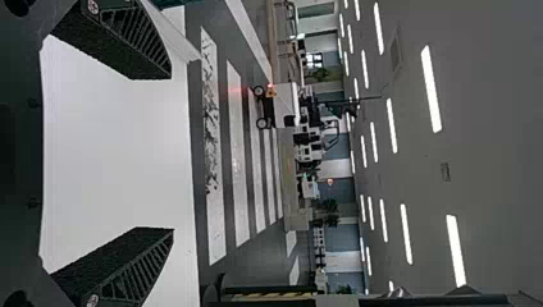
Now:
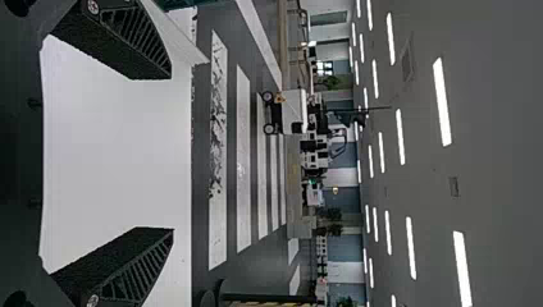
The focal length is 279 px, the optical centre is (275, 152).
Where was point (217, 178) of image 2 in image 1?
[213, 174]
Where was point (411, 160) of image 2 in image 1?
[403, 148]
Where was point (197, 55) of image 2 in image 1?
[192, 53]
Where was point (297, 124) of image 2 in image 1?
[290, 118]
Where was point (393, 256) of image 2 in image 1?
[389, 243]
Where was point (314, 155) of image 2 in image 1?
[307, 148]
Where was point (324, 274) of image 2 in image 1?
[323, 264]
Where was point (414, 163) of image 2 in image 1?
[406, 150]
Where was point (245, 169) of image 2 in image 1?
[240, 164]
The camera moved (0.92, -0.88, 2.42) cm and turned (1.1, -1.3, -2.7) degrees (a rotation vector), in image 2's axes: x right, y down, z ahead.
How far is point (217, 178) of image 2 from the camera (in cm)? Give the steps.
Match in image 1: (213, 174)
Lens distortion: small
Corrected for the turn = (213, 174) rotated by (-1.1, 1.3, 2.7) degrees = (218, 176)
Disparity in y = 176 − 178 = -2 px, too small to triangulate
Depth by eye ≈ 264.6 cm
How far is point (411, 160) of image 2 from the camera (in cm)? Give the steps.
Match in image 1: (403, 148)
Lens distortion: small
Corrected for the turn = (403, 148) rotated by (-1.1, 1.3, 2.7) degrees = (411, 160)
Disparity in x = 411 − 411 = 0 px, too small to triangulate
Depth by eye ≈ 557.4 cm
